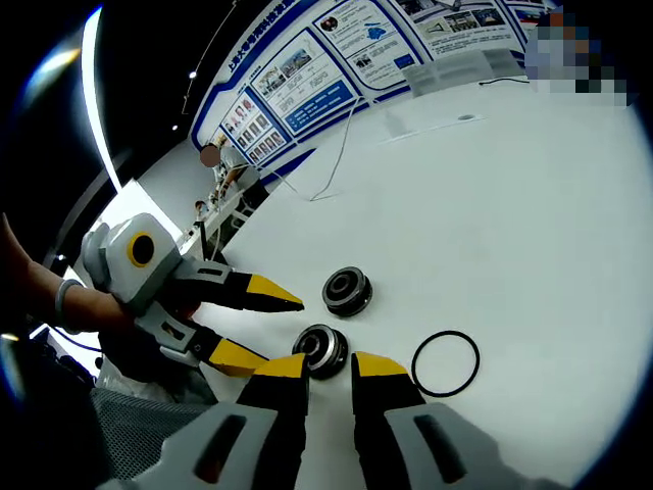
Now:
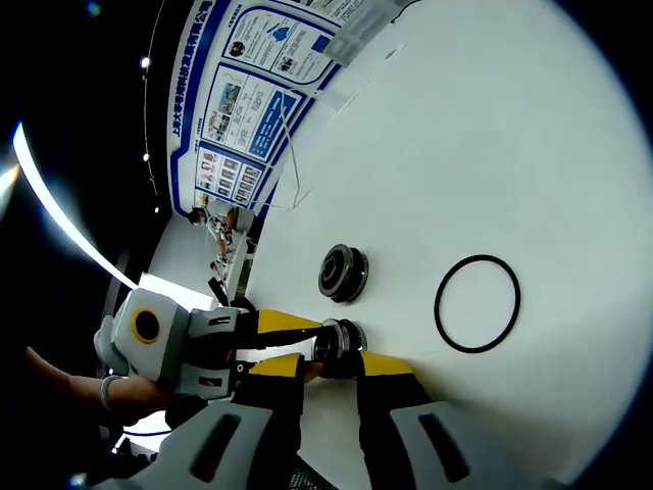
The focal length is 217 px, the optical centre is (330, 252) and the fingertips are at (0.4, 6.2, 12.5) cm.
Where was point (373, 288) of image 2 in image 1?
[368, 315]
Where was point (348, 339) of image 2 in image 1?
[337, 348]
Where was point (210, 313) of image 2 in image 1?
[202, 263]
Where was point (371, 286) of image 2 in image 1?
[367, 312]
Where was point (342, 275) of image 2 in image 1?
[350, 295]
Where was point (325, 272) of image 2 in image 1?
[335, 284]
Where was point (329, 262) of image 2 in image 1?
[341, 278]
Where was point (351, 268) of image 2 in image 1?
[359, 294]
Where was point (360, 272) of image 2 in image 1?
[364, 299]
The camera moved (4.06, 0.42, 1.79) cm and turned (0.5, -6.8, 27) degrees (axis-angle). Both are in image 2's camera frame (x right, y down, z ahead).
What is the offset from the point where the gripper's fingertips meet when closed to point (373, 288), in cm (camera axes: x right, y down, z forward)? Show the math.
Match in image 1: (368, 315)
Lens distortion: small
With the camera's turn undone = (368, 315) rotated by (-0.5, 6.8, -27) degrees = (421, 288)
Disparity in x = 421 - 373 = 48 px
Pixels from centre = 421 - 330 = 91 px
Depth = (focal length · move right - pixels from centre · move ahead) / disparity = (217 · 4.06 - 91 · 1.79) / 48 = (881.02 - 162.89) / 48 = 718.13 / 48 = 15.0 cm
Right of the camera = (x - centre x) · depth / focal length = (373 - 330) · 15.0 / 217 = 3.0 cm
Down from the camera = (y - centre y) · depth / focal length = (288 - 252) · 15.0 / 217 = 2.5 cm
Offset = (right, down, depth) - fingertips = (3.0, 2.5, 15.0) - (0.4, 6.2, 12.5) = (2.6, -3.7, 2.5) cm
Between the fingers? no
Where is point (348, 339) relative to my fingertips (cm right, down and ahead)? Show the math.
Match in image 1: (337, 348)
Lens distortion: small
With the camera's turn undone = (337, 348) rotated by (-0.5, 6.8, -27) degrees = (407, 332)
Disparity in x = 407 - 348 = 59 px
Pixels from centre = 407 - 330 = 77 px
Depth = (focal length · move right - pixels from centre · move ahead) / disparity = (217 · 4.06 - 77 · 1.79) / 59 = (881.02 - 137.83) / 59 = 743.19 / 59 = 12.6 cm
Right of the camera ≈ 1.1 cm
Down from the camera ≈ 5.4 cm
Offset = (right, down, depth) - fingertips = (1.1, 5.4, 12.6) - (0.4, 6.2, 12.5) = (0.7, -0.8, 0.1) cm
Between the fingers? yes
